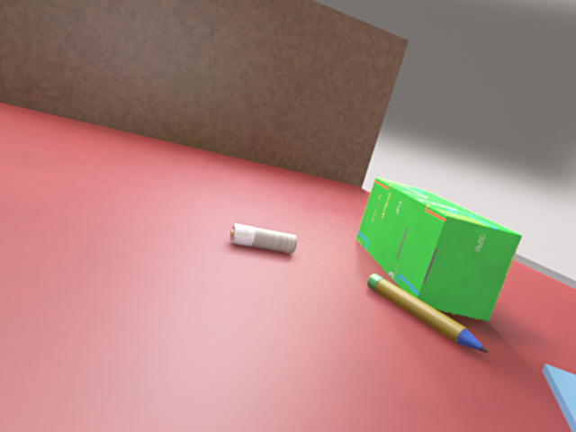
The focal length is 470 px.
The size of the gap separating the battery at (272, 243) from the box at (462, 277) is 8.2 centimetres.
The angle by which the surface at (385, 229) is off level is 90°.
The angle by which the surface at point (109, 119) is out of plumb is 0°.
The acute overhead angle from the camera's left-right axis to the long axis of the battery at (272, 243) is 18°.
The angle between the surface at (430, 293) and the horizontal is 90°.
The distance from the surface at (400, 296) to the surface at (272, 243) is 10.2 centimetres.
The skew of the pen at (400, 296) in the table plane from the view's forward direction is 38°.
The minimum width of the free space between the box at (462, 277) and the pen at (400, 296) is 1.2 centimetres.
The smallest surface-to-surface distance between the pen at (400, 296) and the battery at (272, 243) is 6.1 centimetres.
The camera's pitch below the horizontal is 11°.
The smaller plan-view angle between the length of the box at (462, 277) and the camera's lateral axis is 83°.
